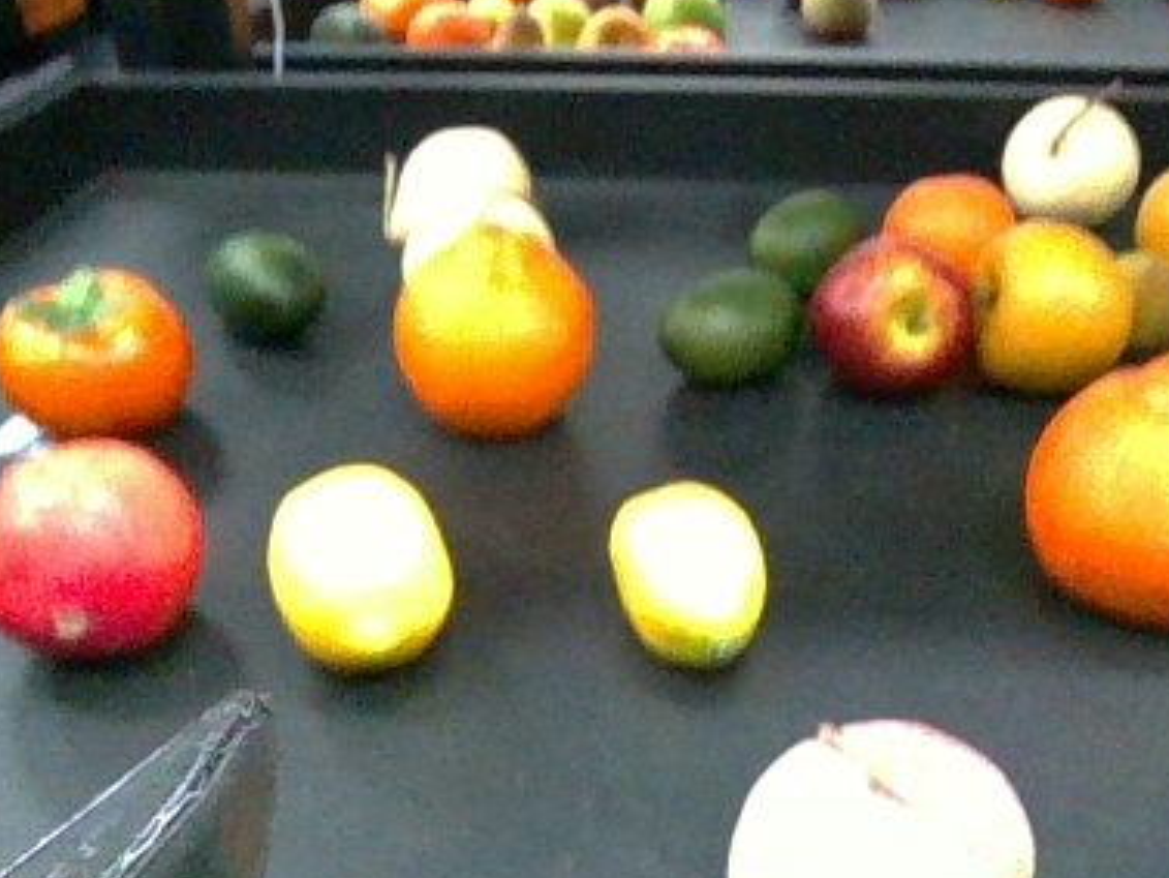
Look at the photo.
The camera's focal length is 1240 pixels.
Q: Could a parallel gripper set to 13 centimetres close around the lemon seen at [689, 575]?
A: Yes
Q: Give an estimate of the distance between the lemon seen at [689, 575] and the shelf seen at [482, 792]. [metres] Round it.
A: 0.11
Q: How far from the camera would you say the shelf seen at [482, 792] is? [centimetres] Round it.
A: 41
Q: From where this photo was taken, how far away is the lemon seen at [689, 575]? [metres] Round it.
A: 0.46
